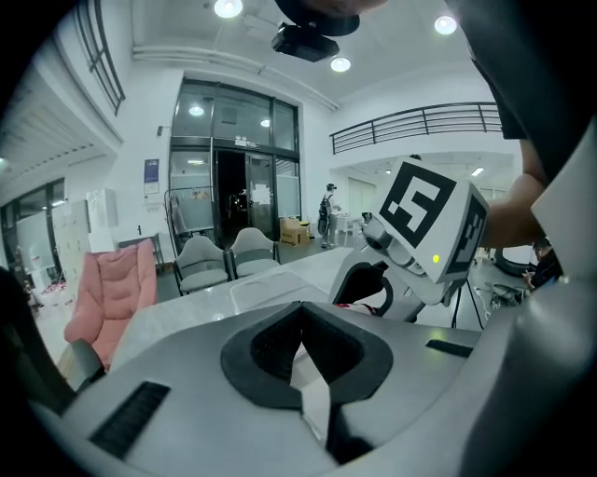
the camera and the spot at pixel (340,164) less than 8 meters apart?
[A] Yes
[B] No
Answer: A
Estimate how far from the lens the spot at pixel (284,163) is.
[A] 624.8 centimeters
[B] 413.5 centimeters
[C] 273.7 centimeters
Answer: B
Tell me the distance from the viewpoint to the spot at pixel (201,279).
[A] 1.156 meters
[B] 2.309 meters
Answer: A
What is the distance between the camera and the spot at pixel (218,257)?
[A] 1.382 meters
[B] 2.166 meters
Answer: A
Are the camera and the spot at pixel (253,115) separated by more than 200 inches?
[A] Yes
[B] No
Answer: B
